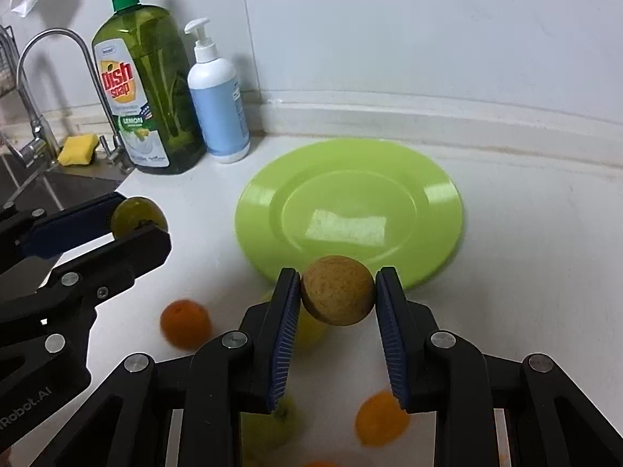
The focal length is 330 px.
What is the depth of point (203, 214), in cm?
35.1
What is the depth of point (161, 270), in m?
0.290
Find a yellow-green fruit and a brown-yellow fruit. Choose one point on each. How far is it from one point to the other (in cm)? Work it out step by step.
Yellow-green fruit: at (265, 433), depth ≈ 15.1 cm
Brown-yellow fruit: at (337, 289), depth ≈ 10.9 cm
Difference in the image plane ≈ 11.6 cm
Depth difference = 15.1 - 10.9 = 4.2 cm
Distance = sqrt(difference in the image plane^2 + depth difference^2) = sqrt(11.6^2 + 4.2^2) = 12.3 cm
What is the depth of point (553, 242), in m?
0.285
